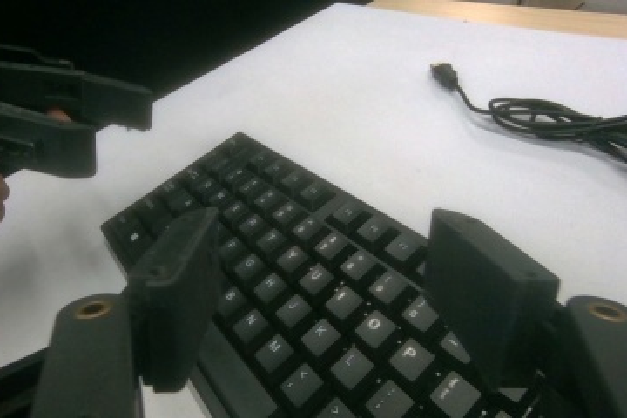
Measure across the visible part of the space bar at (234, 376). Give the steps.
Real span ≈ 1.7 cm
Edges: (216, 392), (247, 367)
Span in the image = sqrt((247 - 216)^2 + (392 - 367)^2) = 40 px
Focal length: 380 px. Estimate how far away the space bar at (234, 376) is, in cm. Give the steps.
Distance from the camera = focal length * real span / span in the image = 380 * 1.7 / 40 = 16.1 cm
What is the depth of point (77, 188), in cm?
33.5
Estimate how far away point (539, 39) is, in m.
0.338
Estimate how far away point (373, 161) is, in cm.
27.2
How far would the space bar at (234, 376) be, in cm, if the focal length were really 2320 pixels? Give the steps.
Distance from the camera = focal length * real span / span in the image = 2320 * 1.7 / 40 = 98.6 cm
